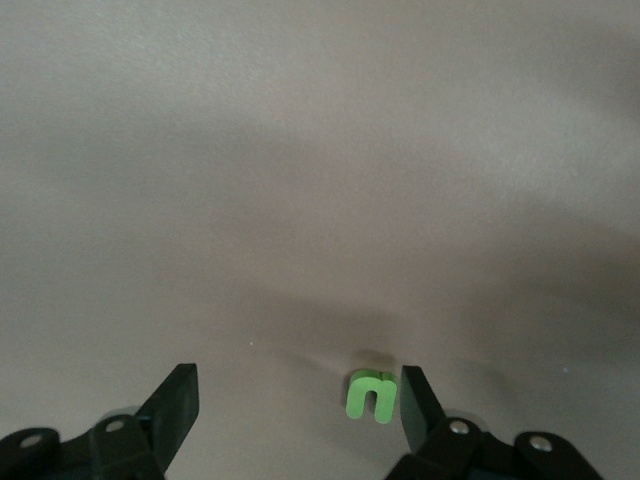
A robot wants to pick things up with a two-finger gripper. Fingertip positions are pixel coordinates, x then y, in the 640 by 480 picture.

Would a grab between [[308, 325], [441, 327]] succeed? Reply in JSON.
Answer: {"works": false, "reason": "misses"}

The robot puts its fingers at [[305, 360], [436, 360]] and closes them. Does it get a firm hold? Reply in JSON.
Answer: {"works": false, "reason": "slips"}

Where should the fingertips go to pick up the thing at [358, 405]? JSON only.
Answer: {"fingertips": [[326, 384], [414, 399]]}

